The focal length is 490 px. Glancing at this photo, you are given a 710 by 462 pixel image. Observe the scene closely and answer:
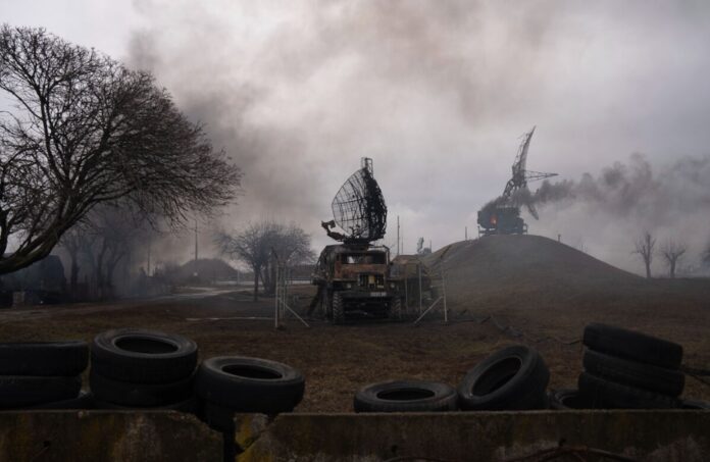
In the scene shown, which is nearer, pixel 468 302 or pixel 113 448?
pixel 113 448

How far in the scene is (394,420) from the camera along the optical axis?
335 cm

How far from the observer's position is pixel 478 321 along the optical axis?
18969 mm

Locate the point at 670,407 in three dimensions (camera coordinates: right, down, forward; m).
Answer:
(2.98, 1.66, 4.63)

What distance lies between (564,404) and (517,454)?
208cm

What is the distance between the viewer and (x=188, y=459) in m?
3.34

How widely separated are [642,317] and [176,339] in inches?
757

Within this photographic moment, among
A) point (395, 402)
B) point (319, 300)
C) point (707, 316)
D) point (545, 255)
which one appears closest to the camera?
point (395, 402)

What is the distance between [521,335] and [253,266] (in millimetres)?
30613

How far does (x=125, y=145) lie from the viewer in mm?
13336

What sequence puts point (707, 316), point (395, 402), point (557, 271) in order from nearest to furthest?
point (395, 402)
point (707, 316)
point (557, 271)

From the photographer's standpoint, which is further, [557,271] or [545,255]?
[545,255]

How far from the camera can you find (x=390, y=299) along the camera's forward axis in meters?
19.7

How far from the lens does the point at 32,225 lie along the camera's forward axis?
12.1 m

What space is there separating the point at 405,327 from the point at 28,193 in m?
12.1

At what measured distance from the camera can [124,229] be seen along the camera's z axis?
40188mm

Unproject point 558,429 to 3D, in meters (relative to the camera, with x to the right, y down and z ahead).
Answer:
(1.43, 1.39, 3.44)

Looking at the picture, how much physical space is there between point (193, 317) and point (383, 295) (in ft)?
30.2

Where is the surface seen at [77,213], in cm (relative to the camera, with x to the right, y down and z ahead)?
(-727, -45, 1285)

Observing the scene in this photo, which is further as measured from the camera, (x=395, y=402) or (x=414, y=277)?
(x=414, y=277)

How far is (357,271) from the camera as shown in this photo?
19.8 metres

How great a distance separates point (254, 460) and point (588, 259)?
184 feet

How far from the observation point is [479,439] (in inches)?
134
